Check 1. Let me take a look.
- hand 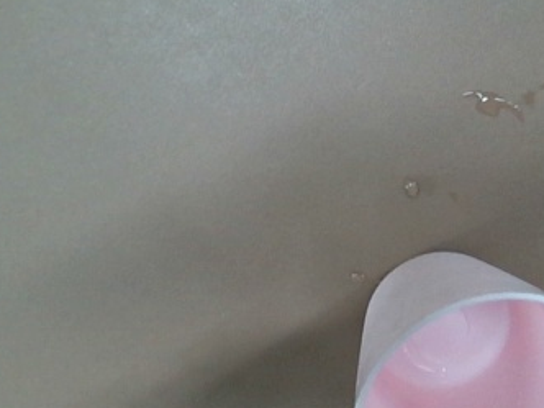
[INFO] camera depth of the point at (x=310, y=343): 9.6in.
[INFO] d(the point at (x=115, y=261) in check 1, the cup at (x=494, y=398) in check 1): 5.8in.
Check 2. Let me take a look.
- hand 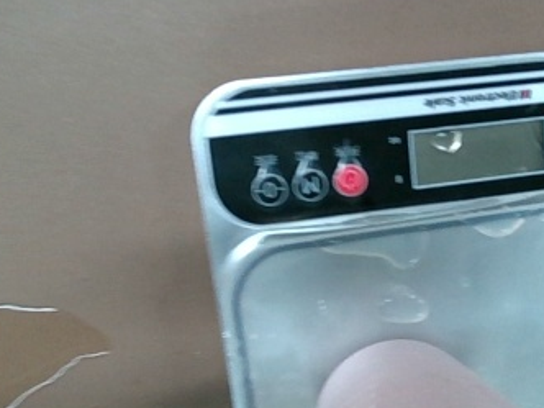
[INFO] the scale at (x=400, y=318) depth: 8.7in.
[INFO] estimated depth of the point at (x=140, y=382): 10.1in.
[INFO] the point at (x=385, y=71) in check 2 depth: 8.7in.
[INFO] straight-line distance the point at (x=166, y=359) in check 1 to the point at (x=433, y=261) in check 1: 4.3in.
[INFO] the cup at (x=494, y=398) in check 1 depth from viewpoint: 8.6in.
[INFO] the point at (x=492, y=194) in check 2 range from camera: 9.0in.
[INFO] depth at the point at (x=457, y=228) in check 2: 8.5in.
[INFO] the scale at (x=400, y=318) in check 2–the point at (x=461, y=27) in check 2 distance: 4.5in.
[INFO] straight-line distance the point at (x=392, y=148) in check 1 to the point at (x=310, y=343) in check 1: 3.2in.
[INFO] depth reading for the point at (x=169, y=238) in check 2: 9.8in.
